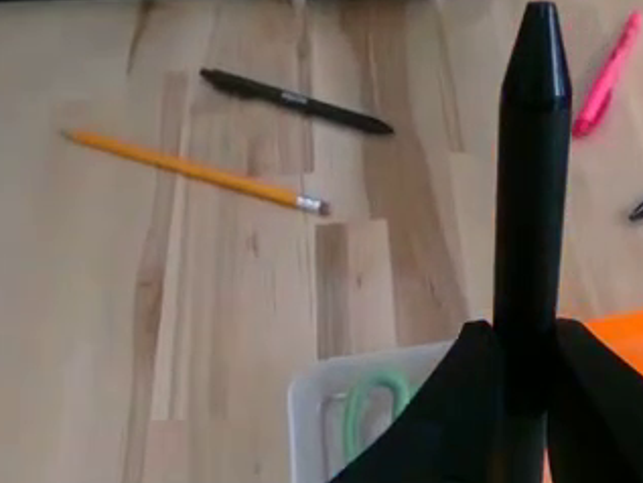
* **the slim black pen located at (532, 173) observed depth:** 8.5 cm
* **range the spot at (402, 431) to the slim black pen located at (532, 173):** 3.9 cm
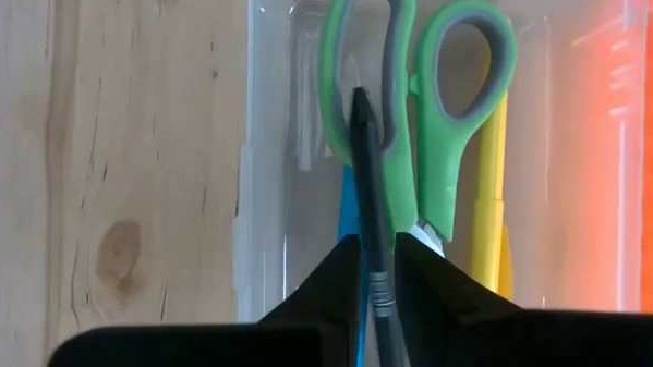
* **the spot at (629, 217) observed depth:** 14.3 cm
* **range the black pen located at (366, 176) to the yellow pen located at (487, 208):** 5.6 cm
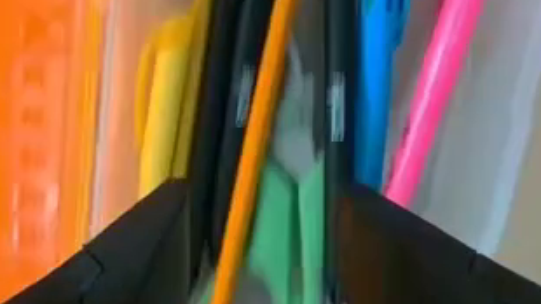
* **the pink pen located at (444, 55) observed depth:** 18.8 cm
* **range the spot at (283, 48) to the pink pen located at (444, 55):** 5.2 cm
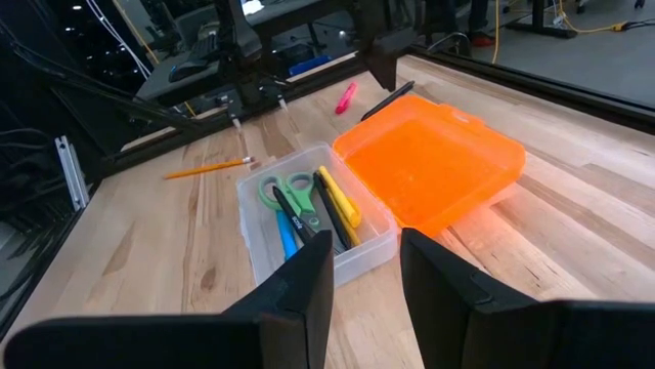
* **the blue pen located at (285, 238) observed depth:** 34.3 cm
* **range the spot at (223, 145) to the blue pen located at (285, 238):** 36.9 cm
